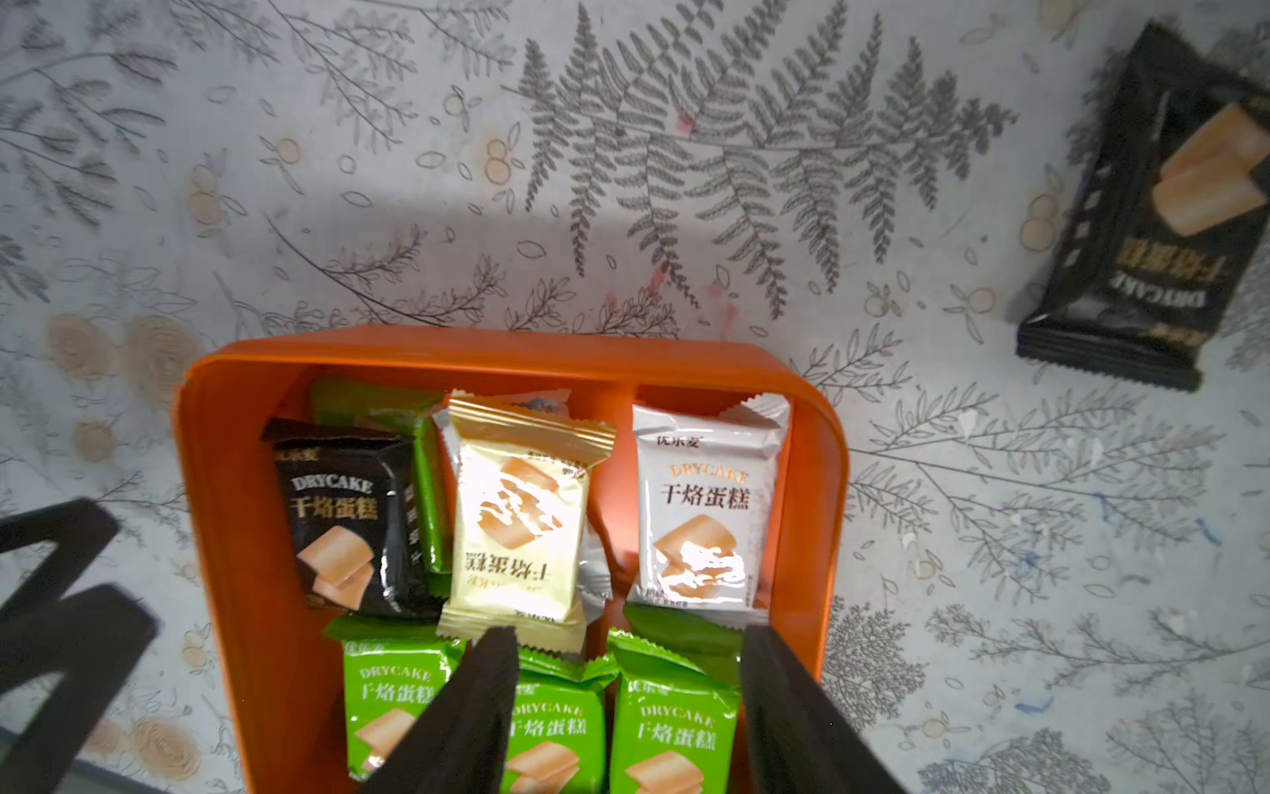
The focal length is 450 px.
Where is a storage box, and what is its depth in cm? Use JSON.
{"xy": [249, 384], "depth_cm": 14.0}
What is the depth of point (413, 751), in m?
0.063
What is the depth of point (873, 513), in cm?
17.0
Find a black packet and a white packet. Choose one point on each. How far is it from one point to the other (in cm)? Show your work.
Black packet: at (346, 470), depth ≈ 15.0 cm
White packet: at (708, 458), depth ≈ 15.0 cm
Difference in the image plane ≈ 12.2 cm
Depth difference = 15.0 - 15.0 = 0.0 cm
Total distance = √(difference in the image plane² + depth difference²) = √(12.2² + 0.0²) = 12.2 cm
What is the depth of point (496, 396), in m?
0.169
